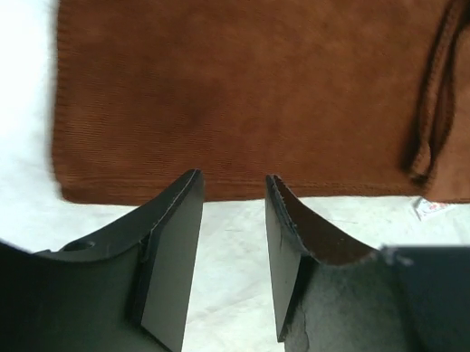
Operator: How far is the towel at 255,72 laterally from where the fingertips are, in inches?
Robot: Right: 0.4 in.
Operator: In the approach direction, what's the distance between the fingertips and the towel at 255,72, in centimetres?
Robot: 7.7 cm.
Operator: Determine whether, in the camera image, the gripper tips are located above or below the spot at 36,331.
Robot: Above.
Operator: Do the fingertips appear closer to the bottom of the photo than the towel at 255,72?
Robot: Yes.
